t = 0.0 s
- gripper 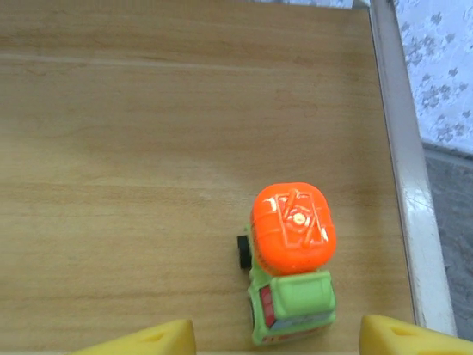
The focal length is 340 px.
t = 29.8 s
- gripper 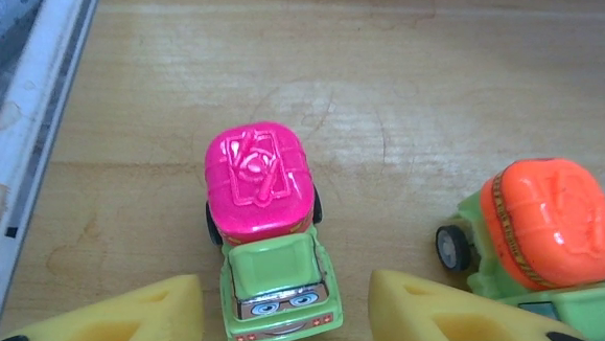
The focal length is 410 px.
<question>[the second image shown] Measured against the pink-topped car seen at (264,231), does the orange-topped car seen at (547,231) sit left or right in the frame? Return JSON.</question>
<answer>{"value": "right"}</answer>
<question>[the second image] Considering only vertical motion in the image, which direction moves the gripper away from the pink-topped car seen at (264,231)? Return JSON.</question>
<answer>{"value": "down"}</answer>
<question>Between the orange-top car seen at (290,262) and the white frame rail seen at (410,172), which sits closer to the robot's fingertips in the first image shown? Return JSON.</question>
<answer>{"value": "orange-top car"}</answer>
